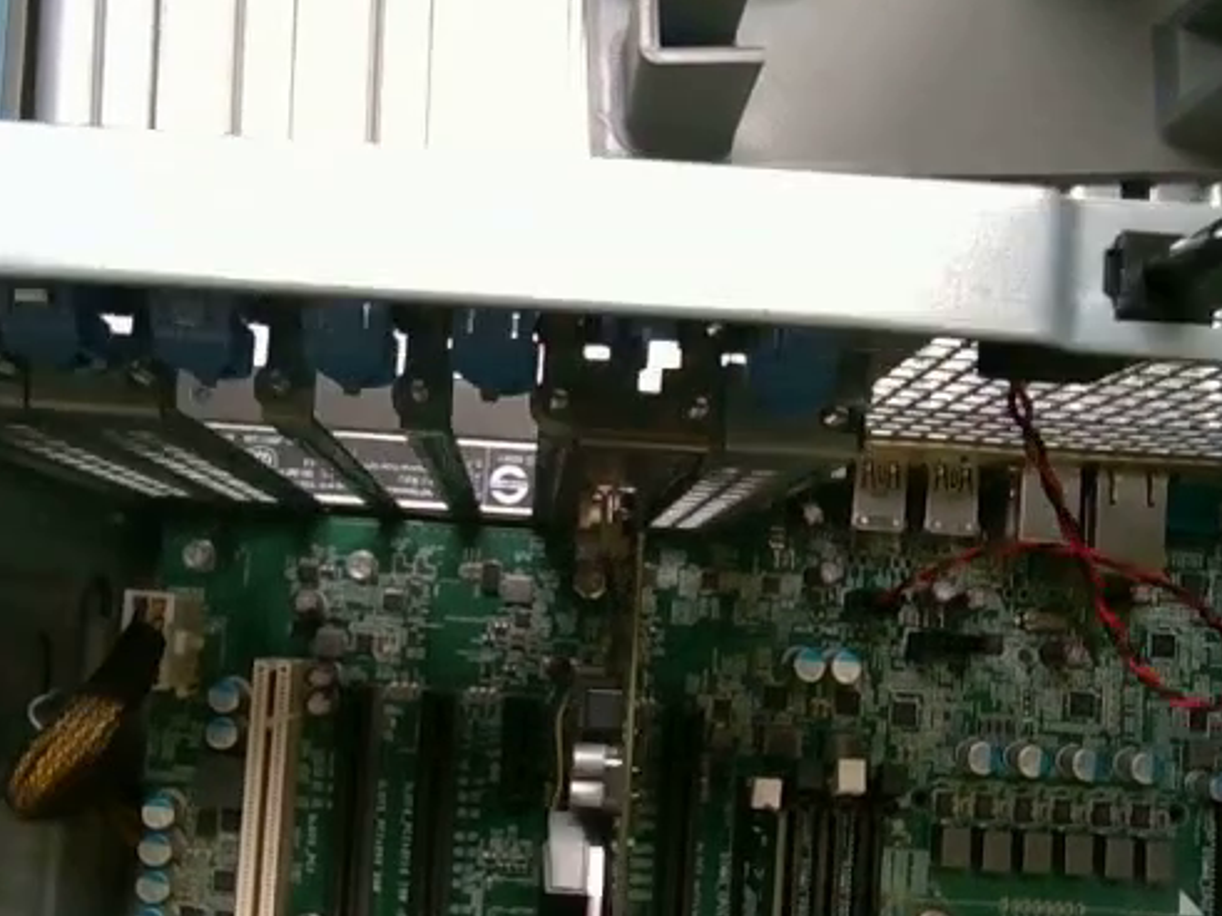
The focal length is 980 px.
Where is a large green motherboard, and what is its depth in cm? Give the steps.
Position in the image: (917, 825)
Edges: (146, 778), (1213, 825)
Apparent size = sqrt((1213 - 146)^2 + (825 - 778)^2) = 1068 px
Real size ≈ 27.4 cm
Depth = focal length * real size / apparent size = 980 * 27.4 / 1068 = 25.1 cm
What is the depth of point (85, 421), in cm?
15.1
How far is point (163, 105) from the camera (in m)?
0.276
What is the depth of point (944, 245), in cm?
10.2
